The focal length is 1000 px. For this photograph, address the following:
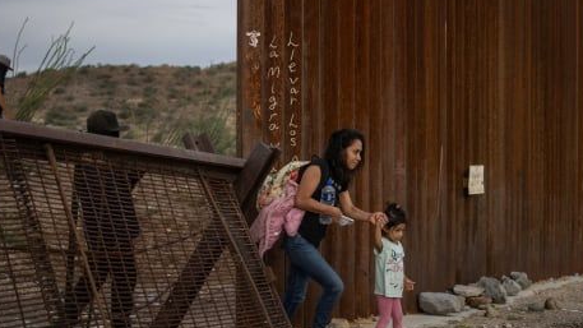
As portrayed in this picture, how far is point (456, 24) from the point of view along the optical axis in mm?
9606

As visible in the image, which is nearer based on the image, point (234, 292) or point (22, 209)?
point (22, 209)

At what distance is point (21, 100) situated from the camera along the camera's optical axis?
36.5 feet

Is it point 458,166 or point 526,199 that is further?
point 526,199

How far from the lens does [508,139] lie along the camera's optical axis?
36.1ft

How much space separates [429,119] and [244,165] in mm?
3221

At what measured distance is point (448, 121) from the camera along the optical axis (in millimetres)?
9449

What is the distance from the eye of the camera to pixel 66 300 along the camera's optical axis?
5.11 m

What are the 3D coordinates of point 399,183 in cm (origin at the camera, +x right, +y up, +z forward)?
(92, -16, 849)

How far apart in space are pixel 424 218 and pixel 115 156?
4.12m

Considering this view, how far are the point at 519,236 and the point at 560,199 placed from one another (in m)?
2.05

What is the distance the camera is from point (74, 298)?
504 cm

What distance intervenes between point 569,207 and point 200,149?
324 inches

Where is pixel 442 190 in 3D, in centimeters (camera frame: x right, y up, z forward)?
(140, -25, 932)

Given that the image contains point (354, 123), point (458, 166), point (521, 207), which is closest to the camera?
point (354, 123)

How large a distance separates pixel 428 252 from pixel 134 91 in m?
46.6

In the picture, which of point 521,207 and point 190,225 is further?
point 521,207

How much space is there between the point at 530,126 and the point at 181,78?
48271 millimetres

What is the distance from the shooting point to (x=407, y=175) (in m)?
8.69

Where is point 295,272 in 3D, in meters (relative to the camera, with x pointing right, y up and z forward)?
(0.03, -0.71, 6.58)

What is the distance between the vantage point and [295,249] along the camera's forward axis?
21.0 feet

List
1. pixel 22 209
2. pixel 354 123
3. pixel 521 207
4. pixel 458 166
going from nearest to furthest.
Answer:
1. pixel 22 209
2. pixel 354 123
3. pixel 458 166
4. pixel 521 207

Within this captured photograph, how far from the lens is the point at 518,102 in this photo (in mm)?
11397
